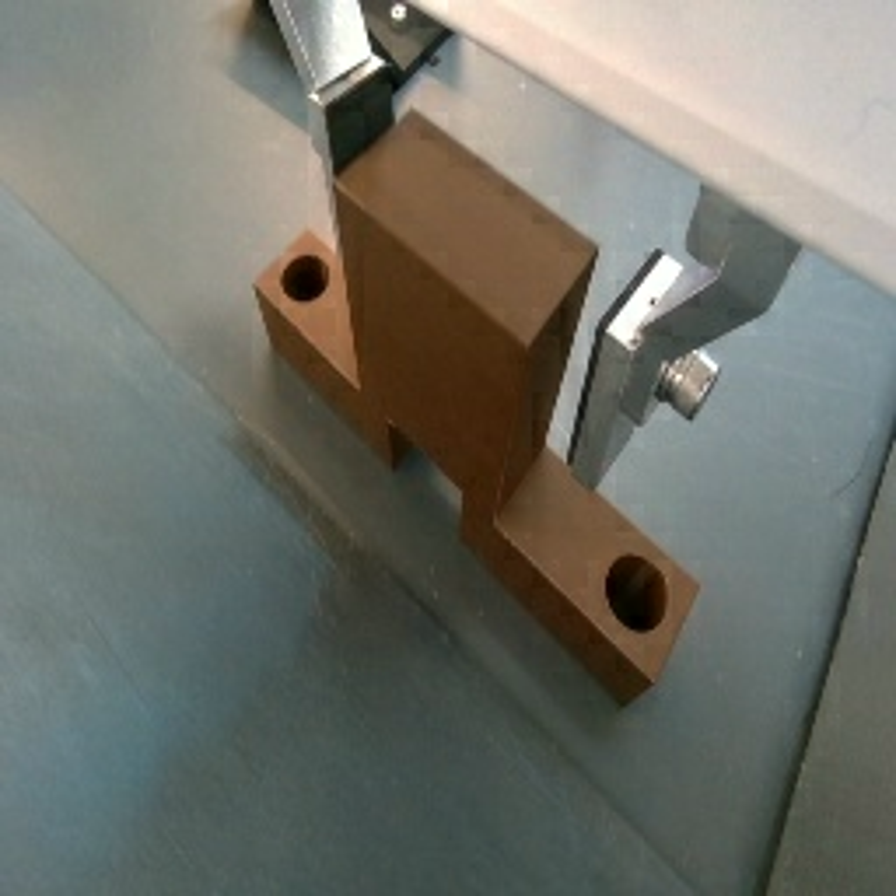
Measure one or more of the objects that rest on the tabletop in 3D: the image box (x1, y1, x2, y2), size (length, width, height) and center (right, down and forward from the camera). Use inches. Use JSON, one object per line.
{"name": "brown plastic block", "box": [256, 116, 696, 704], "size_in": [6.8, 1.2, 3.9], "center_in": [0.1, -0.6, 6.8]}

